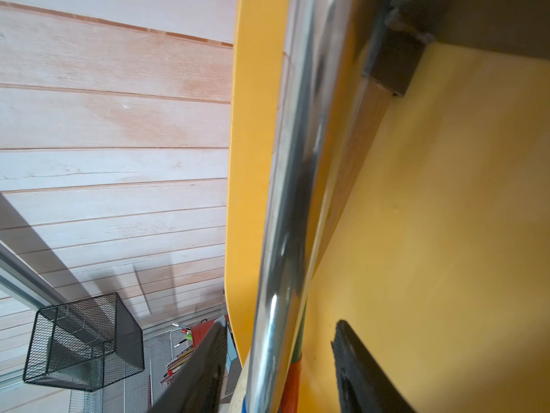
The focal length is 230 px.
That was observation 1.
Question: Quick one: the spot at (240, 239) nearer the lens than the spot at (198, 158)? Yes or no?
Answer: Yes.

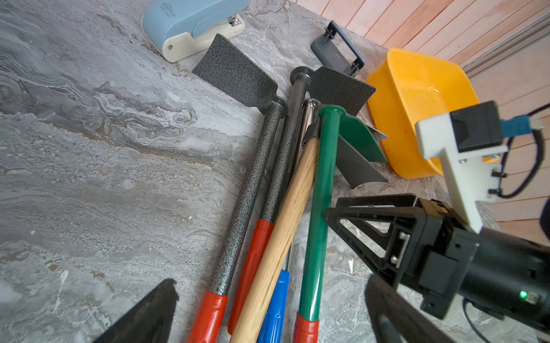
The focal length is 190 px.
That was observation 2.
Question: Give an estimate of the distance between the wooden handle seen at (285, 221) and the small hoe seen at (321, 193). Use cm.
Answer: Close to 5.0 cm.

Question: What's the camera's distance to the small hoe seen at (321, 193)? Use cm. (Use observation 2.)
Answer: About 21.7 cm.

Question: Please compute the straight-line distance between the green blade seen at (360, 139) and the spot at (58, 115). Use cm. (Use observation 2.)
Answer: roughly 35.5 cm

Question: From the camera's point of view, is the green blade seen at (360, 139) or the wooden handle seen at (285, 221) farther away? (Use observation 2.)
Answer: Probably the green blade.

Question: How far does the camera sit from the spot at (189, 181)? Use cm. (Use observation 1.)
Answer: The camera is 40.1 cm from the spot at (189, 181).

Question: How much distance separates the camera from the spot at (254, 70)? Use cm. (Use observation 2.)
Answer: I'd say 22.5 cm.

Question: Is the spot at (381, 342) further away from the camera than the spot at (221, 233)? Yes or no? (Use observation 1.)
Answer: No.

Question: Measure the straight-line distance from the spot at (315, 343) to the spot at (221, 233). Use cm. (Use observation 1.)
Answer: Somewhere around 35.8 cm.

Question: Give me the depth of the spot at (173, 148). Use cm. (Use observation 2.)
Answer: The spot at (173, 148) sits about 22.7 cm away.

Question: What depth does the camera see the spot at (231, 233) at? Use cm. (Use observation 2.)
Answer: I'd estimate 20.3 cm.

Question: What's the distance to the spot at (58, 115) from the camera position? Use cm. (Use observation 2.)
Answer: 19.2 cm.

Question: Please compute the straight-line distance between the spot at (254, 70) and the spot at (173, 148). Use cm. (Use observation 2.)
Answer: Roughly 12.6 cm.

